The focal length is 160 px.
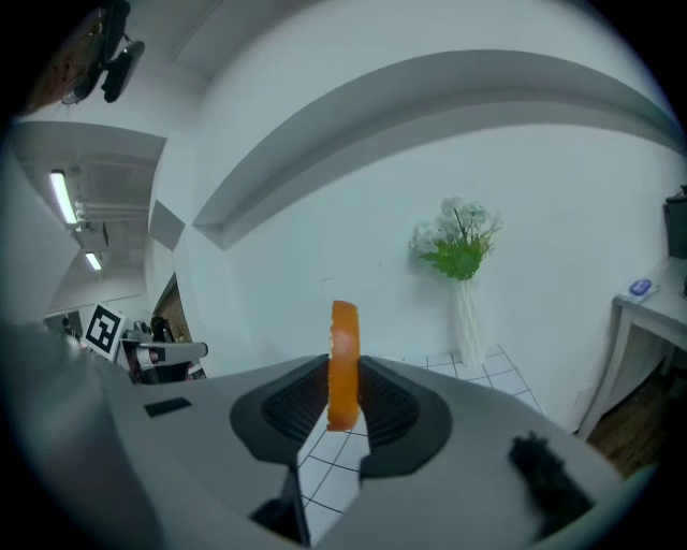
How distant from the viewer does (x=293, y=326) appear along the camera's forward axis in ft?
1.943

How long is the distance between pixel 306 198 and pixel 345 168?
0.159 meters

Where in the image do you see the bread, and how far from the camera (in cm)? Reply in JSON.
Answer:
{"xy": [344, 361], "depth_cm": 10.2}

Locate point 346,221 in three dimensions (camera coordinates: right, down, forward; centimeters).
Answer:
(0.5, -15.3, 46.1)

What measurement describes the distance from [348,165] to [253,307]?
2.270 feet

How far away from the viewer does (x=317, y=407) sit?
8.6 centimetres

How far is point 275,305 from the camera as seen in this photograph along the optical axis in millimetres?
621

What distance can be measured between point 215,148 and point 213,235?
42.6 centimetres

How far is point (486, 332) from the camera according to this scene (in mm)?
310

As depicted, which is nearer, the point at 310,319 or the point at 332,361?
the point at 332,361

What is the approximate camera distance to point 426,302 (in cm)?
39.8

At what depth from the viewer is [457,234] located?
25.8 centimetres

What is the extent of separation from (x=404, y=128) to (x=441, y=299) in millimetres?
490

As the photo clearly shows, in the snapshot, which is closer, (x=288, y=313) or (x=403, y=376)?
(x=403, y=376)

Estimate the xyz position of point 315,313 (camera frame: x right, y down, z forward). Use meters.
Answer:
(-0.101, 0.135, 0.543)

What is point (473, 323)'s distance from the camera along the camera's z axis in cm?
29.3

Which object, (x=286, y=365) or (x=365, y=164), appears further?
(x=365, y=164)

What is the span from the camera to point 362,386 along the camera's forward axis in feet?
0.315
